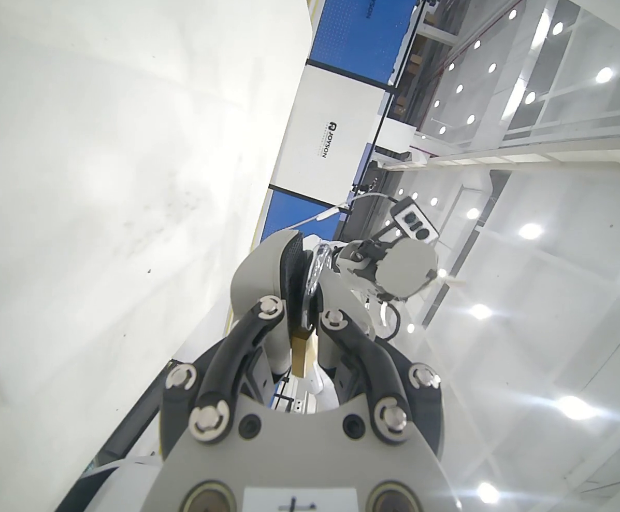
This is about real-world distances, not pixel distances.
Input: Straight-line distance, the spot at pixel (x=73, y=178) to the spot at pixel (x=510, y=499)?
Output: About 610.6 cm.
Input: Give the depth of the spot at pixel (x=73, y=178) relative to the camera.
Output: About 13.1 cm.
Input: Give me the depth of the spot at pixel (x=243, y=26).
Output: About 23.8 cm.
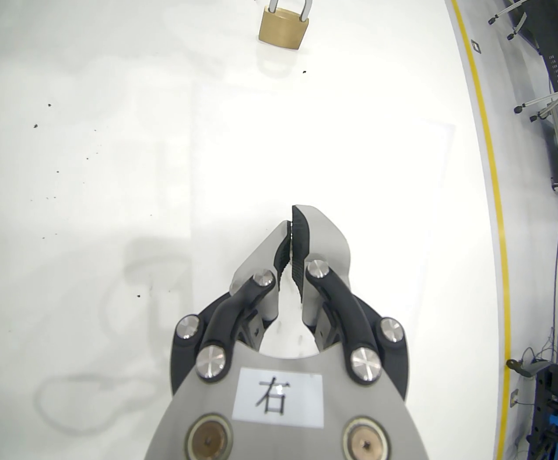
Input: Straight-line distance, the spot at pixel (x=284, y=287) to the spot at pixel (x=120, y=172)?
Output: About 17.2 cm.
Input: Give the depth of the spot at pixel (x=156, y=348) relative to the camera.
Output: About 16.6 cm.
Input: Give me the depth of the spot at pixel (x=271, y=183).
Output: About 19.9 cm.
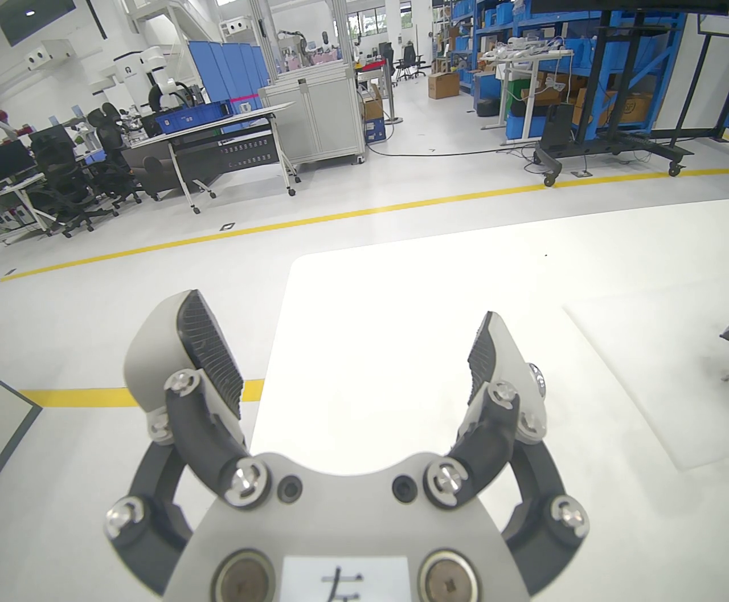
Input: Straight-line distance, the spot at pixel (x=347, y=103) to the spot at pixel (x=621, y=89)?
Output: About 224.8 cm.
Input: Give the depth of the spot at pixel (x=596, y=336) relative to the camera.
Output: About 30.3 cm.
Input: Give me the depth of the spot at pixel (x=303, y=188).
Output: About 269.7 cm.
